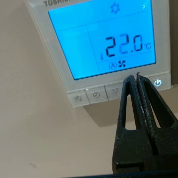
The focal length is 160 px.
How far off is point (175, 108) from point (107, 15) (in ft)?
0.374

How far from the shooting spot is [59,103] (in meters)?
0.161

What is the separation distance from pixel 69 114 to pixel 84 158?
2.77 inches

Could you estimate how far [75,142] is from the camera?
0.616ft

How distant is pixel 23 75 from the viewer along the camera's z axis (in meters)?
0.149

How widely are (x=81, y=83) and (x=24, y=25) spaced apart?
0.196 ft

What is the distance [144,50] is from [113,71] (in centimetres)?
2.8

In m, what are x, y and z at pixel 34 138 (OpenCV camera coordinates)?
(-0.060, 0.056, 0.190)

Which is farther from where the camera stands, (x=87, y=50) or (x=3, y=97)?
(x=3, y=97)

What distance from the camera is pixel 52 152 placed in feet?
0.658

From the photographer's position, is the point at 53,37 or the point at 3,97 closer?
the point at 53,37

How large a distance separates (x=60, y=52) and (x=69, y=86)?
2.8cm

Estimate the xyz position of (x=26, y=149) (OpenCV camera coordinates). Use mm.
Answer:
(-73, 72, 200)

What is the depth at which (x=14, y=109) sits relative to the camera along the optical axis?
17.0cm

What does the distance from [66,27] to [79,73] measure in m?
0.033

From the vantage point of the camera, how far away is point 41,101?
0.532 ft

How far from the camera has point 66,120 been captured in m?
0.172

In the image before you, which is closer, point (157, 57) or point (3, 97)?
point (157, 57)

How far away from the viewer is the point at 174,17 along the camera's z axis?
102 mm

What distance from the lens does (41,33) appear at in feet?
0.363

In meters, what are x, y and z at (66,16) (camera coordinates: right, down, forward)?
(-0.014, -0.046, 0.104)
